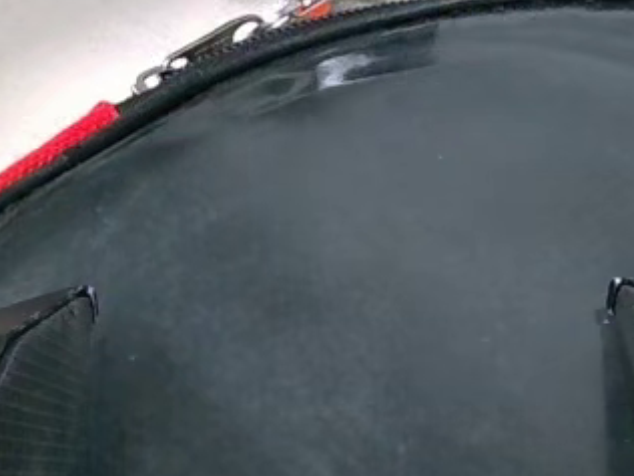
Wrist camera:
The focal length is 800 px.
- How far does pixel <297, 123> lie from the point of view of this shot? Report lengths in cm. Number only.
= 12.8
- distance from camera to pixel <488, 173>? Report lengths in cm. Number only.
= 12.6
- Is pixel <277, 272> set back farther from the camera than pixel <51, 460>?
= yes
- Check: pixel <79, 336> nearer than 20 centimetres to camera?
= yes
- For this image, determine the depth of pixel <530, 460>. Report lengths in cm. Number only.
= 10.1
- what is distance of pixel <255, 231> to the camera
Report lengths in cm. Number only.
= 11.8
